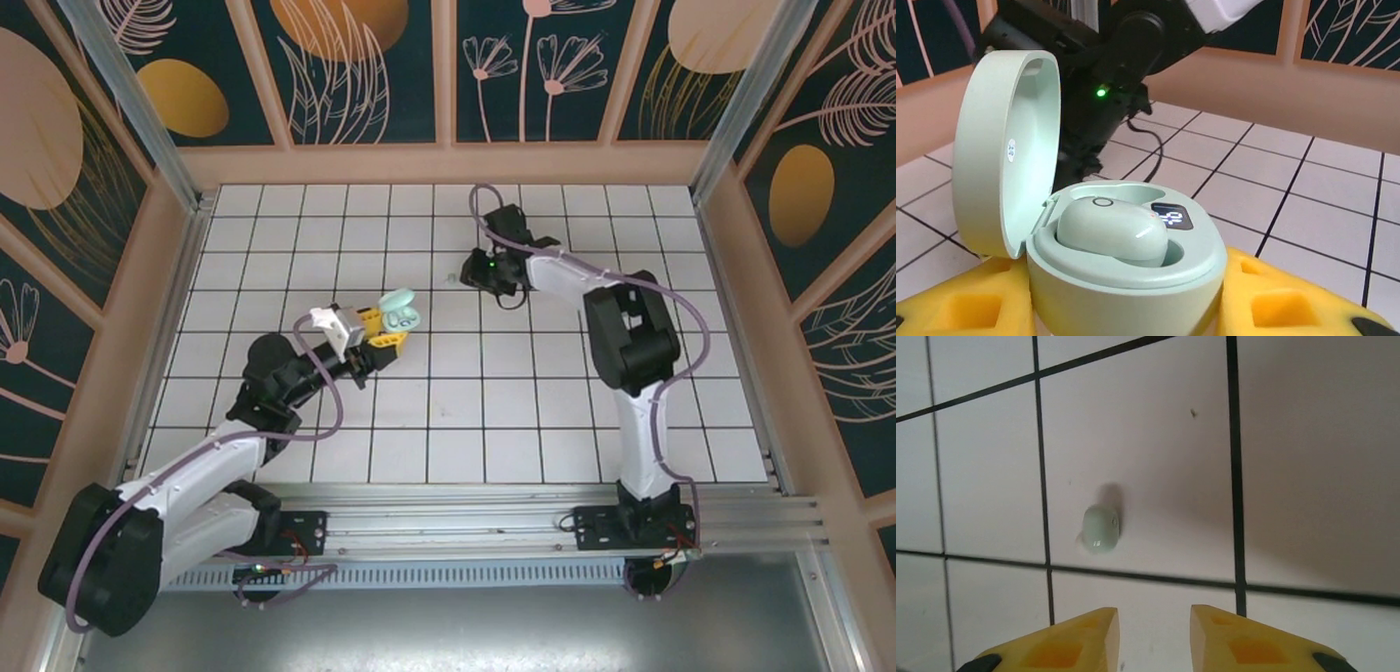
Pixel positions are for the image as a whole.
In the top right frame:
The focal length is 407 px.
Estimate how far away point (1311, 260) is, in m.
0.416
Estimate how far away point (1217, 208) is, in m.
0.499
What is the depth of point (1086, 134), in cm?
31.2
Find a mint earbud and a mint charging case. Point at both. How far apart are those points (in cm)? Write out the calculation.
Mint earbud: at (1110, 232), depth ≈ 7.1 cm
Mint charging case: at (1125, 288), depth ≈ 6.3 cm
Gap in the image plane ≈ 0.7 cm
Depth gap = 7.1 - 6.3 = 0.8 cm
Straight-line distance = sqrt(gap in the image plane^2 + depth gap^2) = sqrt(0.7^2 + 0.8^2) = 1.1 cm
